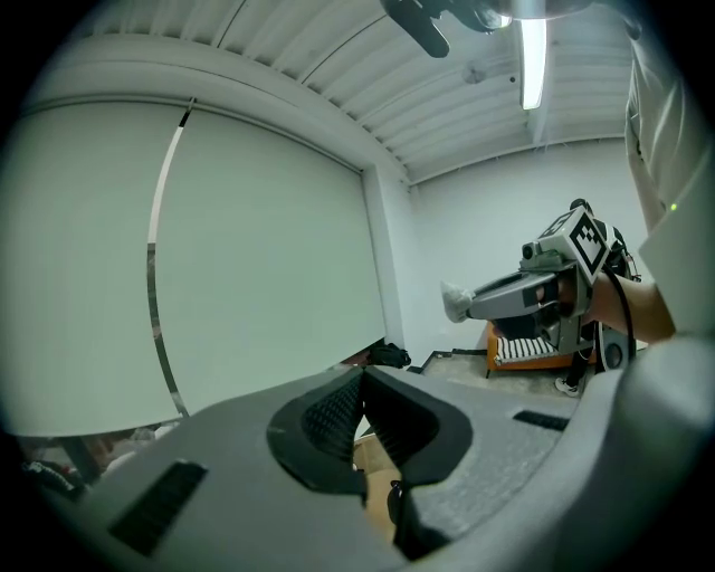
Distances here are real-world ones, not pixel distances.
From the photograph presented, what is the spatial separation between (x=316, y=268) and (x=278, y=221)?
1.436ft

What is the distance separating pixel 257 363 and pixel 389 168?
8.348ft

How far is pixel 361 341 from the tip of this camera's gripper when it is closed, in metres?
1.516

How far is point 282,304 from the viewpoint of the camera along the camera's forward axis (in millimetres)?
1022

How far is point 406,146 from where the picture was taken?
73.11 inches

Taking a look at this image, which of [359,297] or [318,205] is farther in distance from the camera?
[359,297]

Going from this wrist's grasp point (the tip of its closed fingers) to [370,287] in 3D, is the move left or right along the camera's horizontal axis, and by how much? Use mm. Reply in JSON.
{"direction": "right", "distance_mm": 106}

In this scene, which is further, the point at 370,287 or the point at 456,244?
the point at 456,244

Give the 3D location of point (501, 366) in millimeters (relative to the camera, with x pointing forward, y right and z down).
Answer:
(1422, 1554, 904)

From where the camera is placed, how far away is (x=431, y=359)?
7.836 ft

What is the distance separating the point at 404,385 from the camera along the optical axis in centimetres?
8.1

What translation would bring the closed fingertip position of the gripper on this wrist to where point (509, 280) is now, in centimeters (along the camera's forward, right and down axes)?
(7.6, 19.8, -5.9)

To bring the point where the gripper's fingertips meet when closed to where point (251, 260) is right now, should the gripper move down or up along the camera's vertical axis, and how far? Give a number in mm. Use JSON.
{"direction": "up", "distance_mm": 197}

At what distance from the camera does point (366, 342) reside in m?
1.607

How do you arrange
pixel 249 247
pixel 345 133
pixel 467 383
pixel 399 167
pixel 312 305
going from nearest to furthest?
pixel 249 247 → pixel 312 305 → pixel 345 133 → pixel 467 383 → pixel 399 167

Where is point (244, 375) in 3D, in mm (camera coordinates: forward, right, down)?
(775, -650, 514)

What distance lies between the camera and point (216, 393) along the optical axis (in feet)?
2.089

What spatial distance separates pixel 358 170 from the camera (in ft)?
5.902

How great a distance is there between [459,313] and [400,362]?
1.474 m

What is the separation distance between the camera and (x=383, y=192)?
180.1 centimetres

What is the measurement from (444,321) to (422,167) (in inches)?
96.15

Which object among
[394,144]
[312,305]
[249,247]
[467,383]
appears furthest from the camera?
[394,144]

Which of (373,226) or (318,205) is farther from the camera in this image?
(373,226)

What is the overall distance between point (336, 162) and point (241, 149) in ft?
3.277

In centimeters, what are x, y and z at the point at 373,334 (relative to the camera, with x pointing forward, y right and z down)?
(170.5, 14.8, 51.7)

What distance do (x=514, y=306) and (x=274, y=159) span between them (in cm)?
155.2

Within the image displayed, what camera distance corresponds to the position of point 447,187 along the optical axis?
7.358 feet
